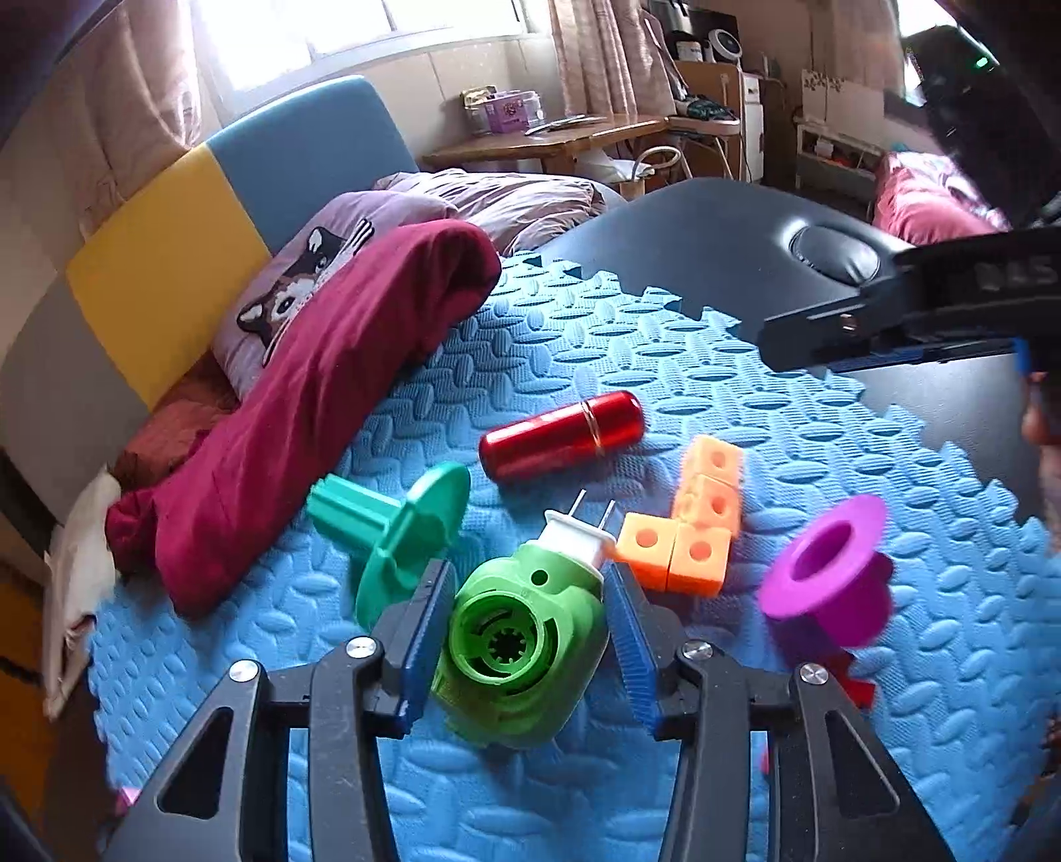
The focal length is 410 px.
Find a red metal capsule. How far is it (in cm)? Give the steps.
Pixel: (563, 434)
Opposite edges: (482, 464), (644, 413)
Size in the image = √((644 - 482)² + (464 - 413)²) = 170 px
Actual size ≈ 7.2 cm
Distance from the camera = focal length · actual size / size in the image = 410 · 7.2 / 170 = 17.4 cm
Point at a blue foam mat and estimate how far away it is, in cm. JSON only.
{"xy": [563, 345], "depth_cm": 24.1}
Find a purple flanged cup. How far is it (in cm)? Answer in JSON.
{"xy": [828, 577], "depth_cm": 9.3}
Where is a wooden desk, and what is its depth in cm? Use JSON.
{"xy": [563, 140], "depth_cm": 67.6}
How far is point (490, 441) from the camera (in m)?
0.174
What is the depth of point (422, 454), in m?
0.210
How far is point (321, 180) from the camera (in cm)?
58.1
